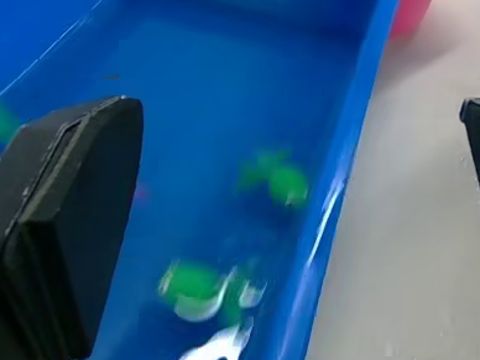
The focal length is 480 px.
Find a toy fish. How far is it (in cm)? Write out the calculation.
Location: (196, 290)
Opposite edges: (158, 288), (259, 301)
Size in the image = sqrt((259 - 158)^2 + (301 - 288)^2) = 102 px
Physical size ≈ 3.8 cm
Distance from the camera = focal length * physical size / size in the image = 480 * 3.8 / 102 = 17.9 cm
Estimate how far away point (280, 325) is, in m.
0.127
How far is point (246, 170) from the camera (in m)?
0.227
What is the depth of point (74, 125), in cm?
7.1
